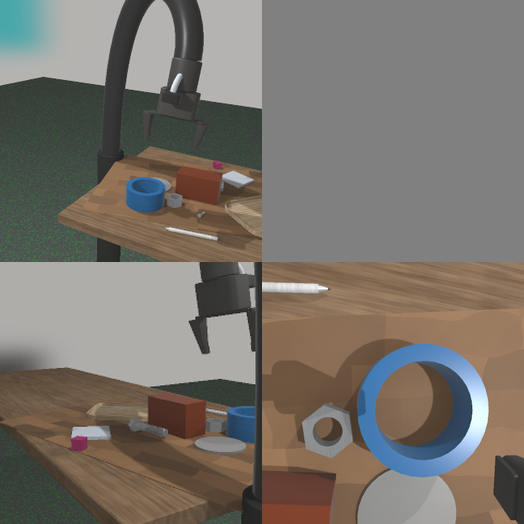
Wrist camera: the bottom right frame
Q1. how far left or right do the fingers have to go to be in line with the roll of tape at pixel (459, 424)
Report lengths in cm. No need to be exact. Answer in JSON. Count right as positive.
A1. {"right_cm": 7}

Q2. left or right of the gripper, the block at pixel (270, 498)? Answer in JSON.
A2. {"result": "left"}

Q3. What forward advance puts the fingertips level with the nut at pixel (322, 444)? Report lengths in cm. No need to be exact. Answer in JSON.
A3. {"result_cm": 14}

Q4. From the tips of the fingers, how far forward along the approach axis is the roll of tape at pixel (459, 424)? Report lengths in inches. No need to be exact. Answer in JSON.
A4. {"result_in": 6}

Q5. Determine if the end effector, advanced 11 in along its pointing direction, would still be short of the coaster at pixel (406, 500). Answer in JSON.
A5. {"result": false}

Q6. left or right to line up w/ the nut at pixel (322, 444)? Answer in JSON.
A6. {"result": "left"}

